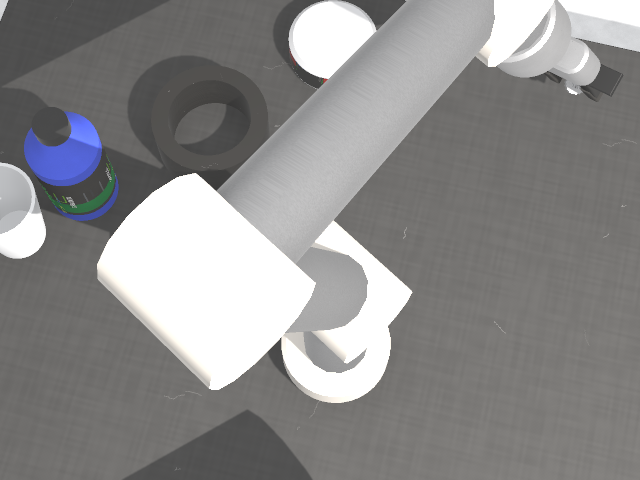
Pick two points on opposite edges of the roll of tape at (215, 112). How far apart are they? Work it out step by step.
Physical size ≈ 11.2 cm
Edge pixels: (164, 164), (249, 79)
Size in pixels = √((249 − 164)² + (164 − 79)²) = 120 px
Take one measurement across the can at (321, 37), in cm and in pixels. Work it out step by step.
Physical size ≈ 8.5 cm
Edge pixels: (293, 66), (354, 5)
Size in pixels = √((354 − 293)² + (66 − 5)²) = 86 px
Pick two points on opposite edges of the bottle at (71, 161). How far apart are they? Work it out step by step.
Physical size ≈ 6.2 cm
Edge pixels: (39, 181), (101, 144)
Size in pixels = √((101 − 39)² + (181 − 144)²) = 72 px
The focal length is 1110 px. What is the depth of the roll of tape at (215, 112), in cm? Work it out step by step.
Depth = focal length × physical size ÷ size in pixels = 1110 × 11.2 ÷ 120 = 103.6 cm
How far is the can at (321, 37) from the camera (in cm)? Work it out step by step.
Depth = focal length × physical size ÷ size in pixels = 1110 × 8.5 ÷ 86 = 109.7 cm
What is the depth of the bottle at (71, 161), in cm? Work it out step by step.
Depth = focal length × physical size ÷ size in pixels = 1110 × 6.2 ÷ 72 = 95.6 cm
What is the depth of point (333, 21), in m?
1.065
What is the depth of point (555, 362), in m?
0.992
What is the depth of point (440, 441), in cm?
96.9
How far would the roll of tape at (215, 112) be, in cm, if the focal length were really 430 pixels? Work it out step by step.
Depth = focal length × physical size ÷ size in pixels = 430 × 11.2 ÷ 120 = 40.1 cm
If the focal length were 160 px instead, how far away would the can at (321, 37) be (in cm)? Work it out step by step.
Depth = focal length × physical size ÷ size in pixels = 160 × 8.5 ÷ 86 = 15.8 cm
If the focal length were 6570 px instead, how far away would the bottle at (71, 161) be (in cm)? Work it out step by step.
Depth = focal length × physical size ÷ size in pixels = 6570 × 6.2 ÷ 72 = 565.8 cm
